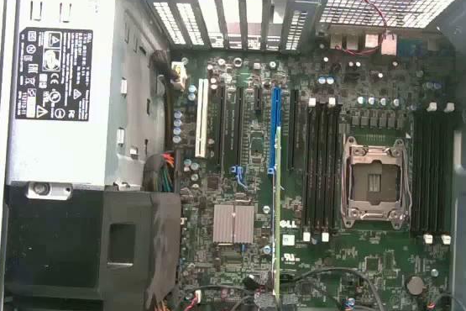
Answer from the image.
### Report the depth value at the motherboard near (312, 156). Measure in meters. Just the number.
0.375

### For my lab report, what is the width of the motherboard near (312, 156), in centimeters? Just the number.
31.1

